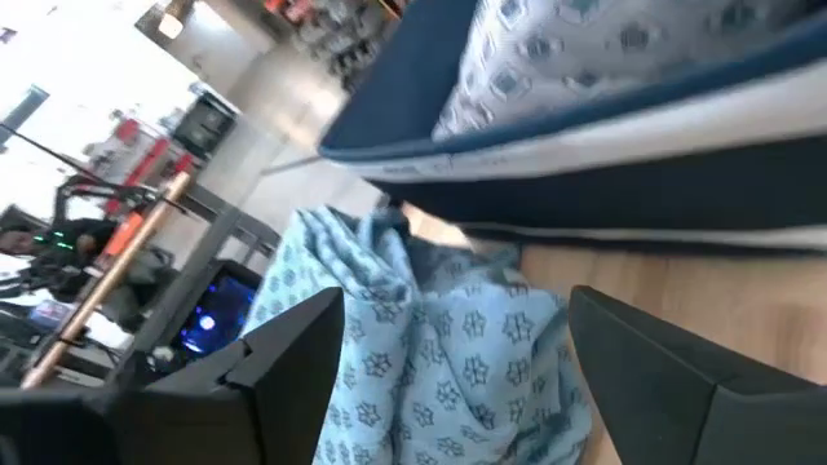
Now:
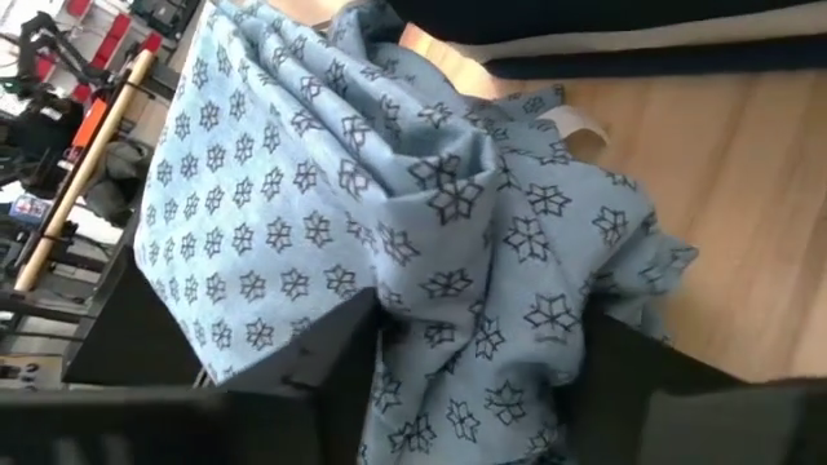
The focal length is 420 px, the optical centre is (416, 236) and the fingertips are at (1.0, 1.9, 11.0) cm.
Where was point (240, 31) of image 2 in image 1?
[310, 230]
